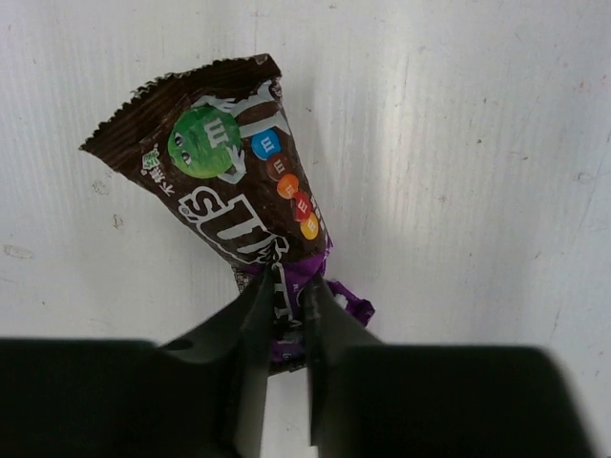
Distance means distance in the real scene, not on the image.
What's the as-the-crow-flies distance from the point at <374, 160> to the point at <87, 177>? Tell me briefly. Close to 0.115 meters.
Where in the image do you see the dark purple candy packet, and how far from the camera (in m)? <239, 191>, 0.111 meters
